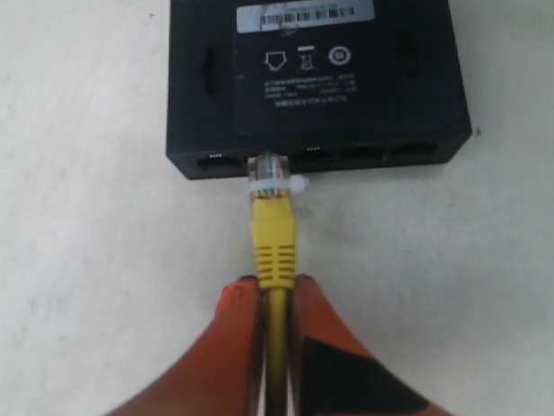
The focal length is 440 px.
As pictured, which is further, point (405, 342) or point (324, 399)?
point (405, 342)

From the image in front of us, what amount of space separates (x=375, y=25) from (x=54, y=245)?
112 millimetres

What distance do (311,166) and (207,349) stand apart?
0.211 ft

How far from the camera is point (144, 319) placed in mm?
126

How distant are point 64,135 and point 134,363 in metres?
0.074

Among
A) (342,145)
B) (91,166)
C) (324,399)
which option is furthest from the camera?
(91,166)

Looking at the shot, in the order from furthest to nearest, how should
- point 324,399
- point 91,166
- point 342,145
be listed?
point 91,166 > point 342,145 > point 324,399

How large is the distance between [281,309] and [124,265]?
5.6 cm

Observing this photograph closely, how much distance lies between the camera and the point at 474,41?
13.9cm

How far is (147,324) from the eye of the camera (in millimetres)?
126

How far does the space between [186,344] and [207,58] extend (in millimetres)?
79

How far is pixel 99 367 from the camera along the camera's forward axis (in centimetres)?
12.4

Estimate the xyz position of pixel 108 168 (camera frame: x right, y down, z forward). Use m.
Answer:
(-0.053, -0.013, 0.138)

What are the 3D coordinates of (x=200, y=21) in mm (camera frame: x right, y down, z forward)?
(-21, -52, 122)

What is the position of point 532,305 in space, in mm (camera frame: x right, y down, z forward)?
(68, 26, 120)

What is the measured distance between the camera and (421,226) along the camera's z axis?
12.7 centimetres

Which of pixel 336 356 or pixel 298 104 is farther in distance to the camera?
pixel 298 104

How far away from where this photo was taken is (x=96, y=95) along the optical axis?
14.4cm

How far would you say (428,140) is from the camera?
0.370ft

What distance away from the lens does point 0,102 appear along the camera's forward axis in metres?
0.146

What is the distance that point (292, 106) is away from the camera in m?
0.114

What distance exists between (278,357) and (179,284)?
0.044 meters

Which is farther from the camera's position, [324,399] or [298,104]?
[298,104]
